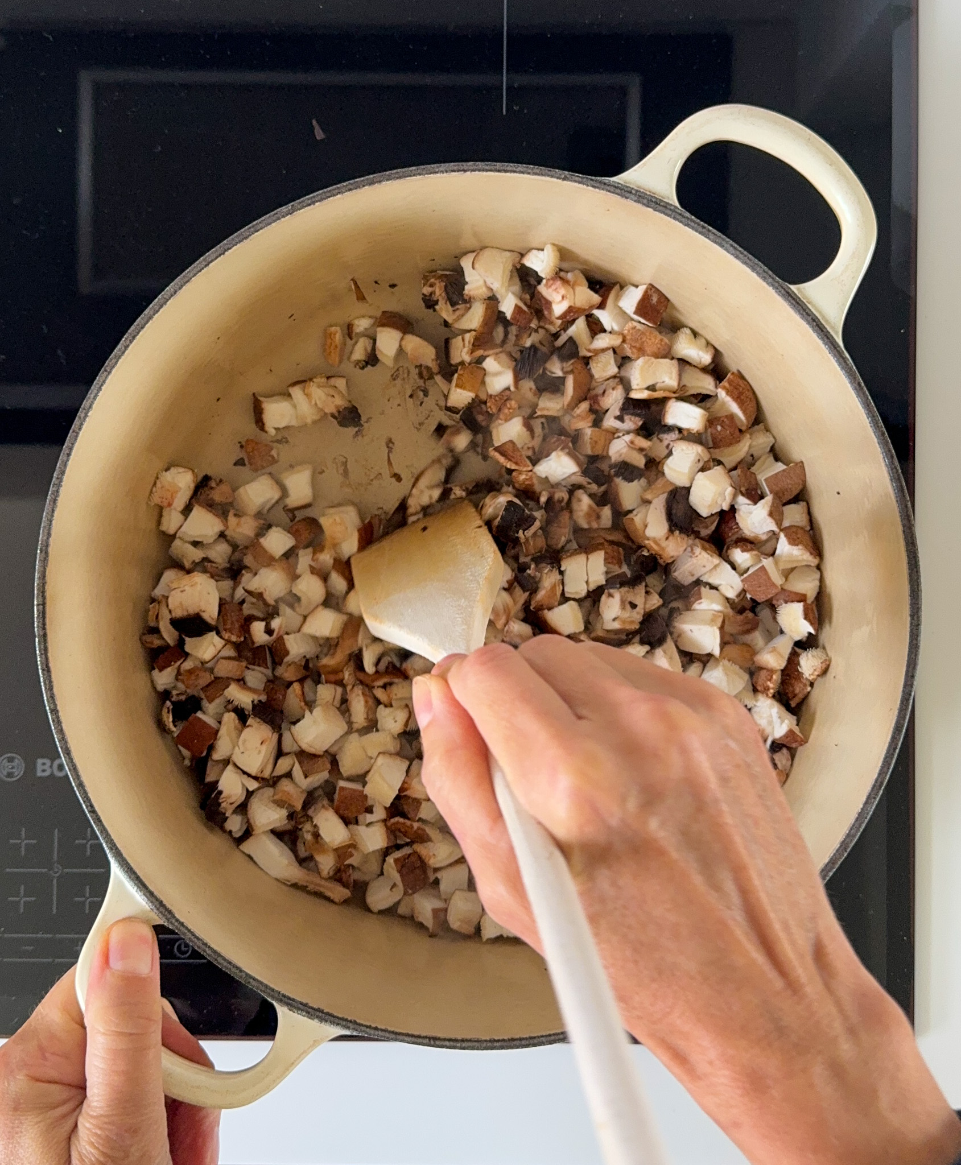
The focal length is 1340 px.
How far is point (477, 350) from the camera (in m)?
0.446
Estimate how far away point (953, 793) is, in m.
0.420
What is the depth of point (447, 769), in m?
0.331
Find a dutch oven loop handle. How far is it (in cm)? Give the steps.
Pixel: (198, 1074)
Edges: (93, 925), (275, 1086)
Size in pixels = √((275 - 93)² + (1086 - 925)²) = 243 px
Physical size ≈ 6.7 cm
Distance from the camera = focal length × physical size / size in pixels = 1340 × 6.7 / 243 = 36.9 cm
